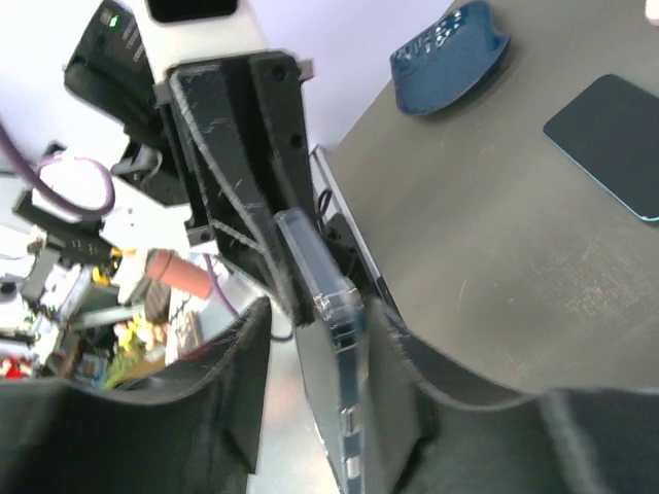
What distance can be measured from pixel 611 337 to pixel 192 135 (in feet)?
0.97

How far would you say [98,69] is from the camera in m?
0.23

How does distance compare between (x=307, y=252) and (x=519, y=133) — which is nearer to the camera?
(x=307, y=252)

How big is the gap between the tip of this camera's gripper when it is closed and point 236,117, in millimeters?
104

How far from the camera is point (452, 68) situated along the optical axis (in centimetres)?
50.4

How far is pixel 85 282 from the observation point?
102.10 inches

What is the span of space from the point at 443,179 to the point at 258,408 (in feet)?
1.33

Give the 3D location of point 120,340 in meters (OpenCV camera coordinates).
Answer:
(-1.236, 0.532, 2.375)

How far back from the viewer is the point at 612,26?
1.210 ft

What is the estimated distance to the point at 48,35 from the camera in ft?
1.79

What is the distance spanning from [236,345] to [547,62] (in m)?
0.46

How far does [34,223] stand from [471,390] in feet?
1.74

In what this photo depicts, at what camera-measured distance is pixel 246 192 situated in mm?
181

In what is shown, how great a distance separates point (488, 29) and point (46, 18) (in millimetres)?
569

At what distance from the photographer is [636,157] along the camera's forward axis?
0.30 meters

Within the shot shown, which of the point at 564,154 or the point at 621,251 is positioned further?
the point at 564,154

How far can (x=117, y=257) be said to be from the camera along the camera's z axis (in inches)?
51.22

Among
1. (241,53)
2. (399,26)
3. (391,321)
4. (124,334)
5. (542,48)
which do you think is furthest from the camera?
(124,334)

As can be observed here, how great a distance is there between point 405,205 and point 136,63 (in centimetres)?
33.7

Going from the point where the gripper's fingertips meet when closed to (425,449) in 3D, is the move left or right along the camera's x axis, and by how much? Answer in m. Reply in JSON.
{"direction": "right", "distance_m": 0.018}

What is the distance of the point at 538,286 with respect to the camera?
32.8 centimetres

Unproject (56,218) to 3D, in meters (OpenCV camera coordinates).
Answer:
(-0.315, -0.037, 0.460)

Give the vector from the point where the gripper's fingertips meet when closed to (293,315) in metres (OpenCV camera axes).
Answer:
(-0.011, 0.007, 0.020)

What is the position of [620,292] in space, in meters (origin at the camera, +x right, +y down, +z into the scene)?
(0.205, 0.030, 0.281)

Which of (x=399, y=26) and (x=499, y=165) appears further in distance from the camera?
(x=399, y=26)

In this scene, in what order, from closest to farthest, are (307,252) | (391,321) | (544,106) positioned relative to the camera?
(391,321) < (307,252) < (544,106)

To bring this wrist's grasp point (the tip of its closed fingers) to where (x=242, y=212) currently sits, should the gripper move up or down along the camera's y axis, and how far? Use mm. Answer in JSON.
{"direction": "up", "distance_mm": 37}
